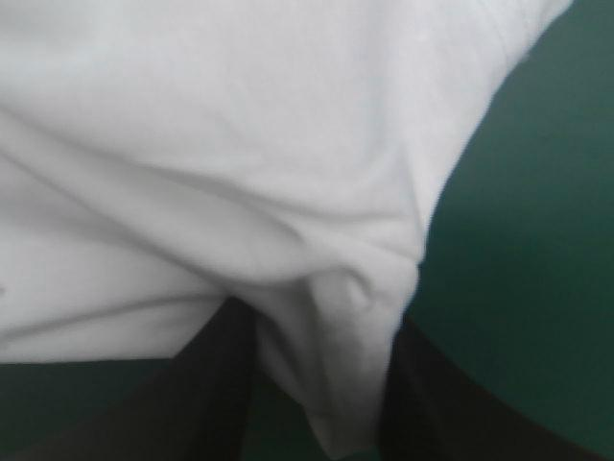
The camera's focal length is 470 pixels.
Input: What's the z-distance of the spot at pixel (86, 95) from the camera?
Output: 8.3 centimeters
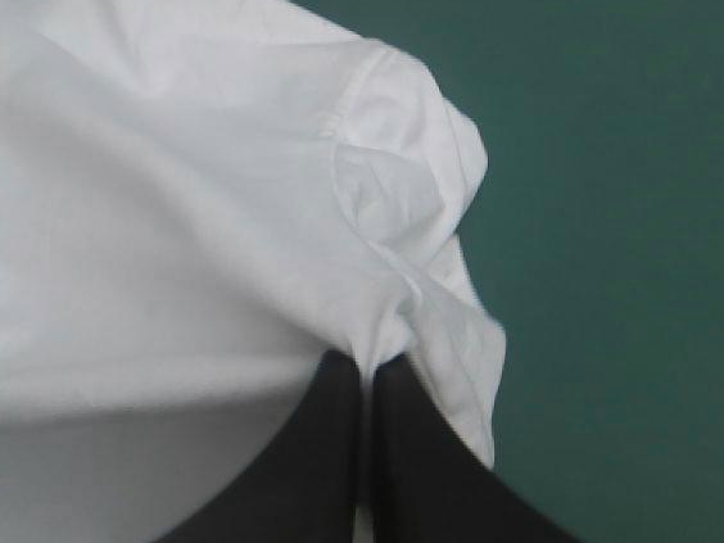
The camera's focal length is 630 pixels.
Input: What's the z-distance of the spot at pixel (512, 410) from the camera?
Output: 31.8 centimeters
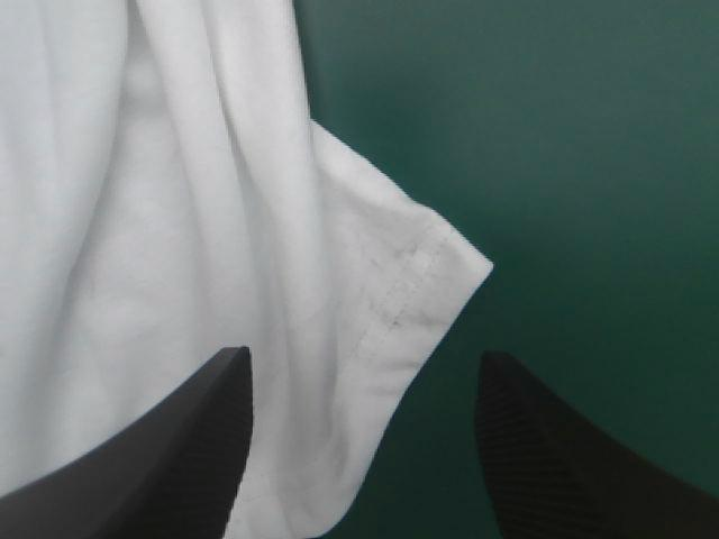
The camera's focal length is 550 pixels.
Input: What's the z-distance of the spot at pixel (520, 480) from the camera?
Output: 9.4 centimeters
